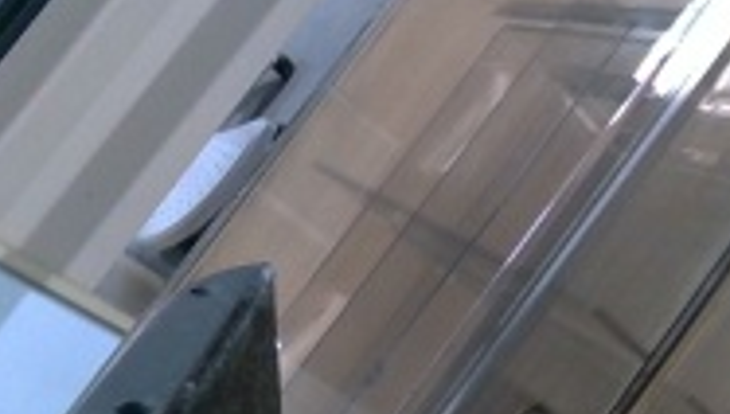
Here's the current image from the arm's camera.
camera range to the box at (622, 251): 13.8 cm.
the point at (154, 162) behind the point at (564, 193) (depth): 126.9 cm.
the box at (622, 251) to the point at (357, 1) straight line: 197.2 cm.
